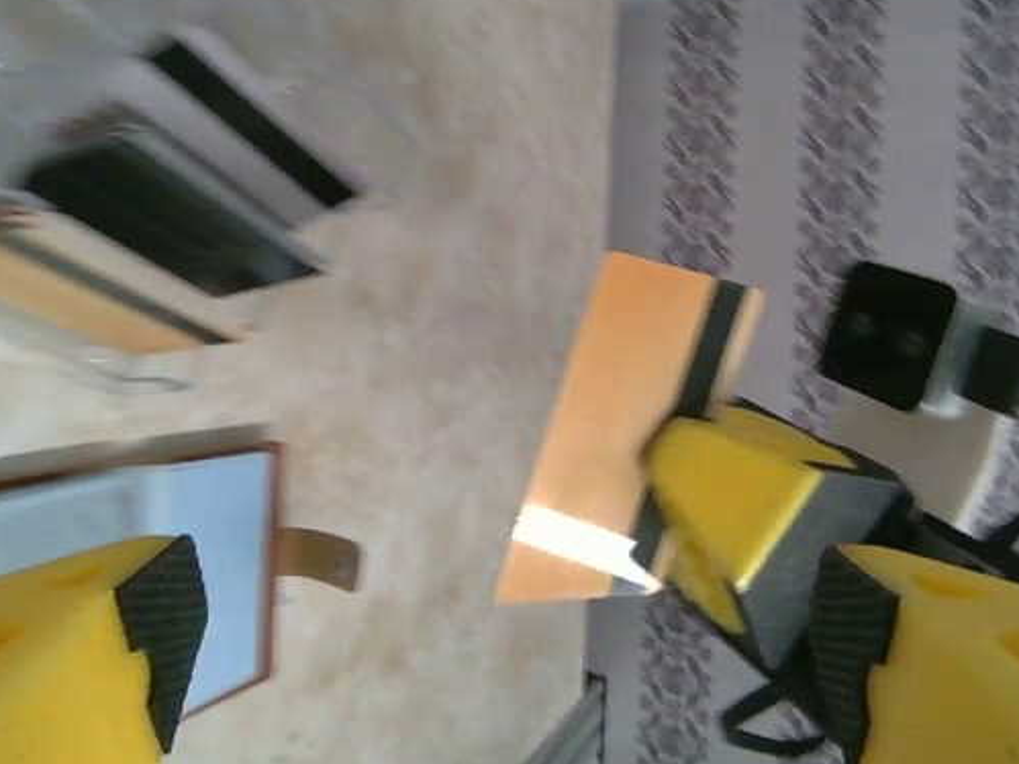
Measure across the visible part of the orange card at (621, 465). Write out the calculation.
True span ≈ 8.5 cm
Edge pixels: (577, 600), (686, 270)
Span in pixels = √((686 − 577)² + (600 − 270)²) = 348 px
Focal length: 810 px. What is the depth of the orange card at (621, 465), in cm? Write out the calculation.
Depth = focal length × true span ÷ span in pixels = 810 × 8.5 ÷ 348 = 19.8 cm
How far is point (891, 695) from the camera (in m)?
0.081
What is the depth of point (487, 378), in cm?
55.9
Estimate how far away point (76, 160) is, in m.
0.208
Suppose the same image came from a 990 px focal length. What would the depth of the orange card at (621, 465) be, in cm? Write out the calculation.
Depth = focal length × true span ÷ span in pixels = 990 × 8.5 ÷ 348 = 24.2 cm
